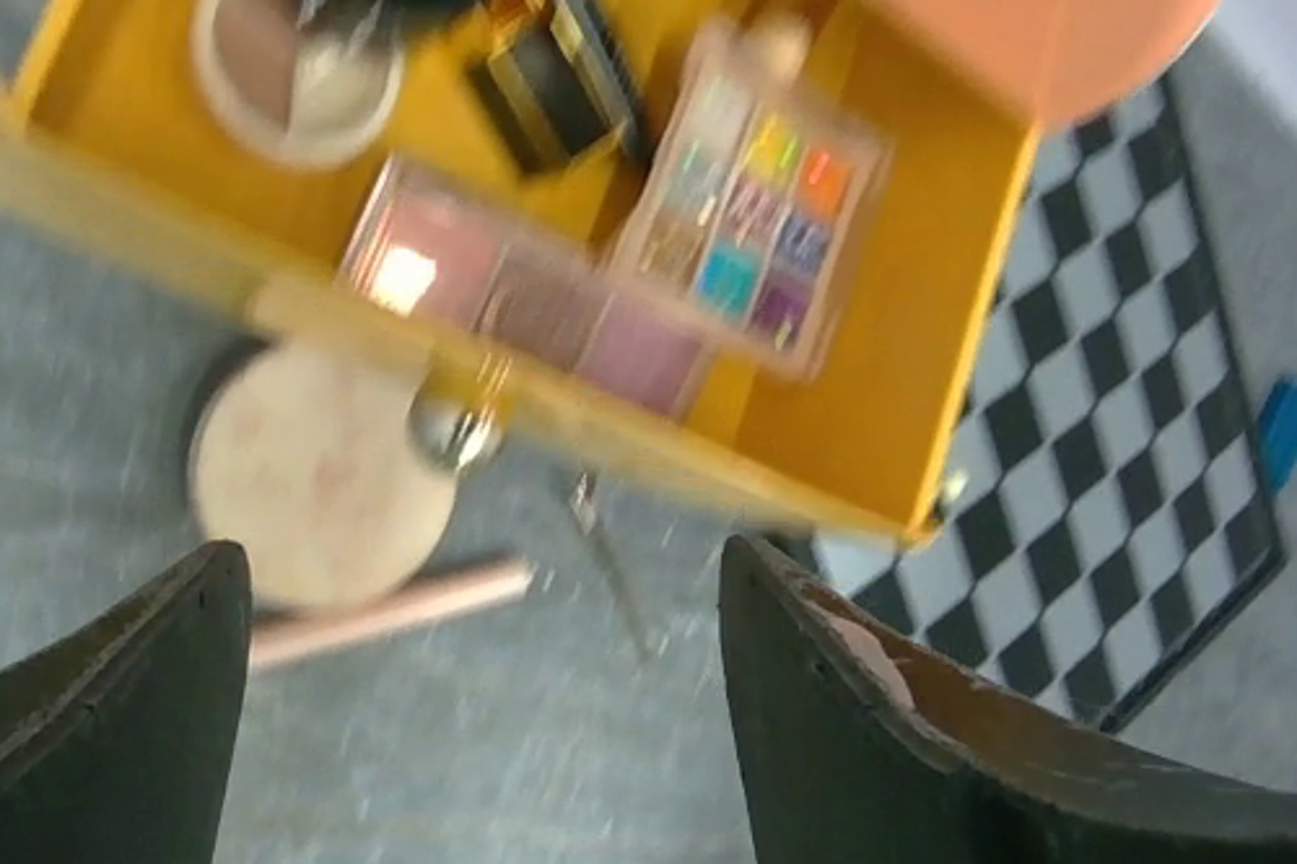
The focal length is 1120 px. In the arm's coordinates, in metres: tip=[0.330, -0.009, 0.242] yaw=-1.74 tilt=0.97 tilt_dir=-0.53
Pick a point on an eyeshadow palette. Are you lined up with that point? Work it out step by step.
Eyeshadow palette: at (748, 221)
Going straight down, the gripper lands at: (151, 481)
Gap right in the image ≈ 0.129 m
Gap up in the image ≈ 0.071 m
Image right, in the arm's axes = (cos(yaw), sin(yaw)) = (cos(-1.74), sin(-1.74)) = (-0.168, -0.986)
Image up, in the arm's axes = (-sin(yaw), cos(yaw)) = (0.986, -0.168)
Move = gap right · image right + gap up · image up = 0.129 · (-0.168, -0.986) + 0.071 · (0.986, -0.168) = (0.048, -0.139) m
Target = tip + move = (0.330, -0.009) + (0.048, -0.139) = (0.378, -0.148) m
Distance to move = √(0.048² + (-0.139)²) = 0.147 m
Lined up (within 0.02 m)? 0.147 ≥ 0.02, so no
